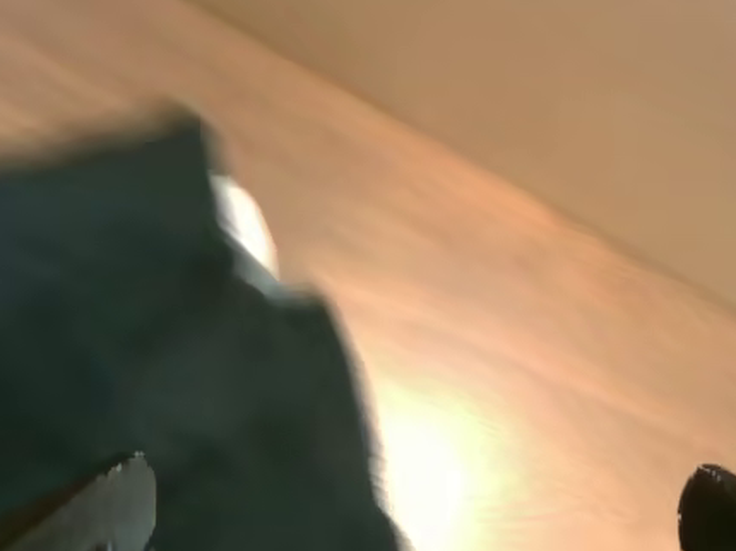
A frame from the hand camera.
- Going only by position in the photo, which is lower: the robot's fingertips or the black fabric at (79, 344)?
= the robot's fingertips
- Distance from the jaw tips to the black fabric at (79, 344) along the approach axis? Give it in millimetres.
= 211
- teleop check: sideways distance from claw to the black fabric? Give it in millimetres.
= left 205
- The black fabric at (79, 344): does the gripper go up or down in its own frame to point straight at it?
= down
